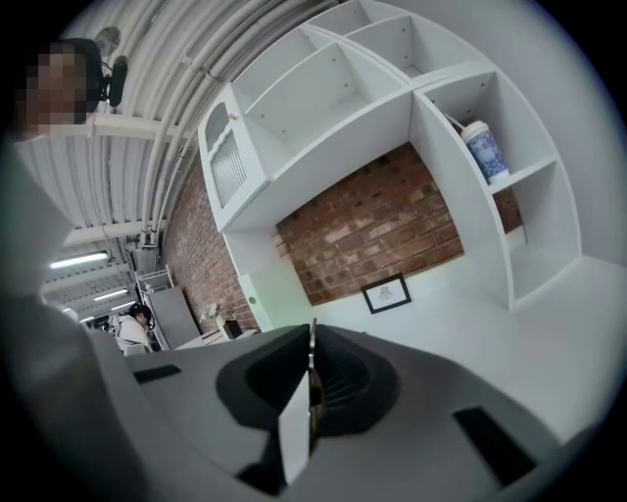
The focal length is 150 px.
the point at (225, 233) observed depth = 50 cm
measured depth of the point at (381, 129) = 30 cm
more distant of the point at (320, 322) / the point at (283, 295) = the point at (320, 322)
lens-to-point at (251, 297) distance = 45 cm
d(the point at (381, 129), the point at (421, 292)) = 52 cm
the point at (421, 292) distance from lens = 44 cm
distance from the point at (320, 322) to the point at (283, 295) = 24 cm
